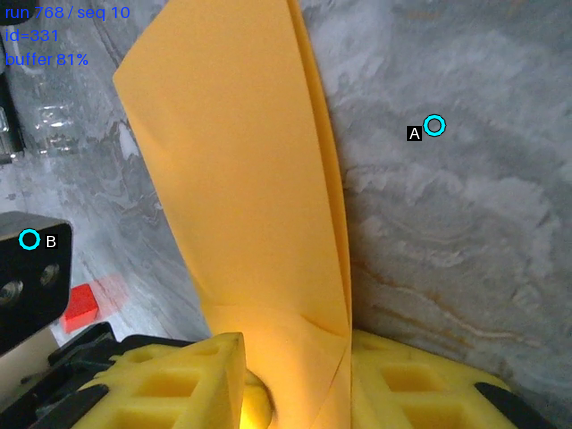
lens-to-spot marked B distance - 12 cm
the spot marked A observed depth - 6 cm
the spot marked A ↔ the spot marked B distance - 13 cm
